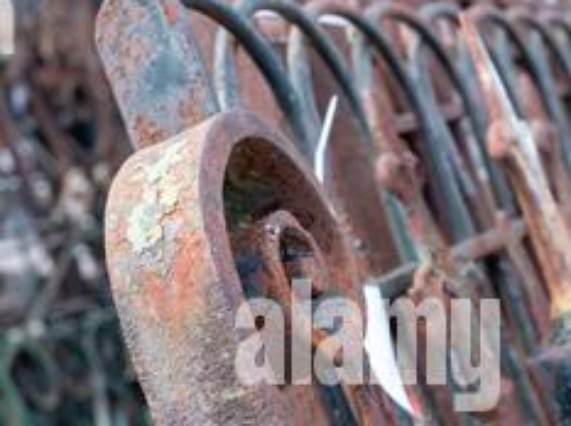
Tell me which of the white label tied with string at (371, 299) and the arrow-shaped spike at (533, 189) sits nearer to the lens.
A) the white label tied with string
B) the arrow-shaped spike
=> A) the white label tied with string
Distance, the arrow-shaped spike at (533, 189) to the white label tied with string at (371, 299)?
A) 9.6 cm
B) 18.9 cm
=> B) 18.9 cm
